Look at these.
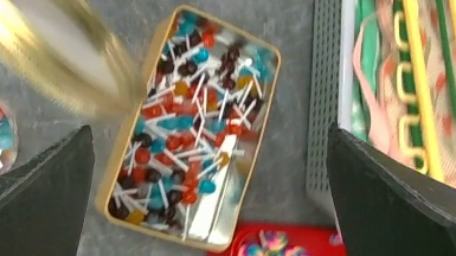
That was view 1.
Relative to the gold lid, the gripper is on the right.
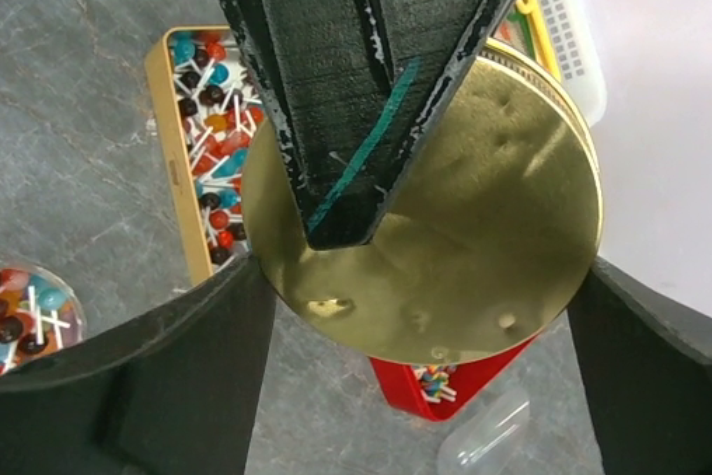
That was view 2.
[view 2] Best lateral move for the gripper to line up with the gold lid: right.
